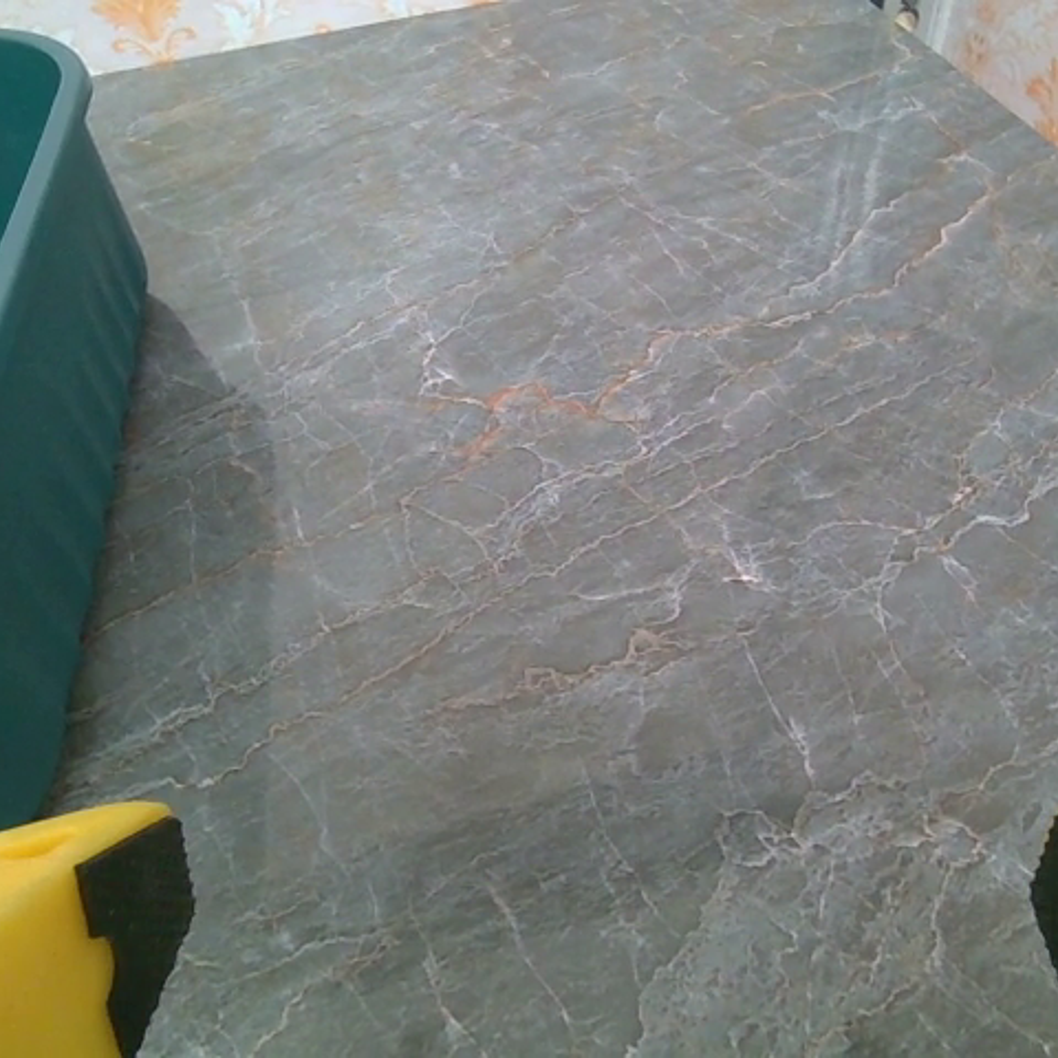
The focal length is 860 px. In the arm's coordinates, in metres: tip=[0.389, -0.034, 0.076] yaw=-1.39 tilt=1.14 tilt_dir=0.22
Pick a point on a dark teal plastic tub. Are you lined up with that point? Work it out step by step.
Dark teal plastic tub: at (5, 441)
Spot straight below the gripper: (641, 975)
Error right in the image: about -0.112 m
Error up in the image: about 0.079 m
Image right, in the arm's axes = (cos(yaw), sin(yaw)) = (cos(-1.39), sin(-1.39)) = (0.180, -0.984)
Image up, in the arm's axes = (-sin(yaw), cos(yaw)) = (0.984, 0.180)
Move = error right * image right + error up * image up = -0.112 * (0.180, -0.984) + 0.079 * (0.984, 0.180) = (0.058, 0.124) m
New position = tip + move = (0.389, -0.034) + (0.058, 0.124) = (0.447, 0.090) m
Distance to move = sqrt(0.058^2 + 0.124^2) = 0.137 m
Lined up (within 0.02 m)? 0.137 >= 0.02, so no
